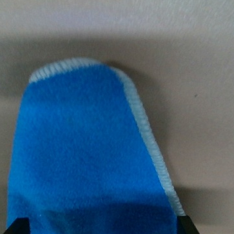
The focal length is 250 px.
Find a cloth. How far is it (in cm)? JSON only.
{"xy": [80, 187], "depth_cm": 14.2}
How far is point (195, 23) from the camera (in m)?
0.120
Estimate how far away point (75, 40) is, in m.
0.127
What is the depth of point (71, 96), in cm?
12.8
